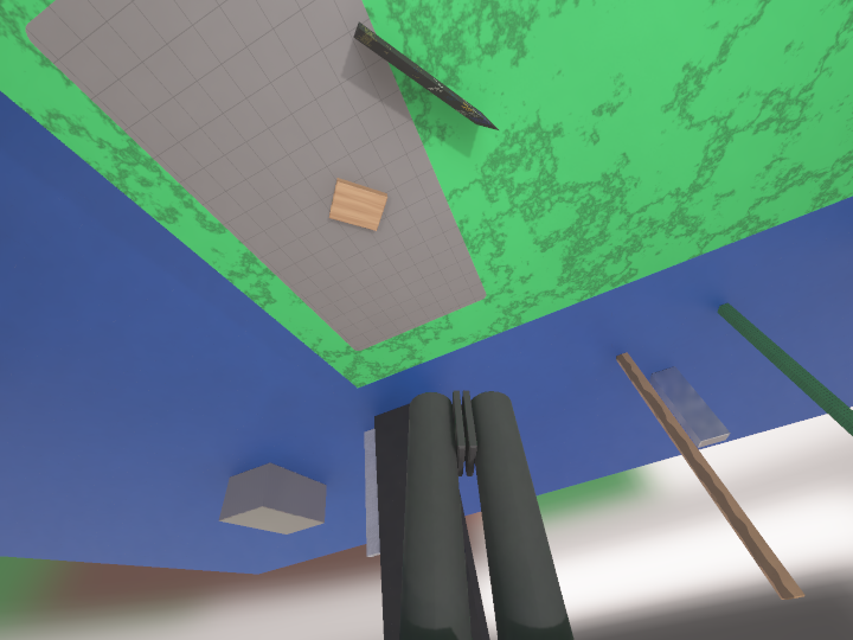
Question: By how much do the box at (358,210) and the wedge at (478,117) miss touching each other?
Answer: 9.7cm

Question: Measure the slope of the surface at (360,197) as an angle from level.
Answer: 1 degree

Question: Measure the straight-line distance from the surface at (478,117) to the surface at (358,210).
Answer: 14.3cm

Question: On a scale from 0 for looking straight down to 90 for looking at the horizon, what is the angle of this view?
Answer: 47 degrees

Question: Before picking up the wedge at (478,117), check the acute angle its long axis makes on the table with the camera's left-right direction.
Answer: 32 degrees

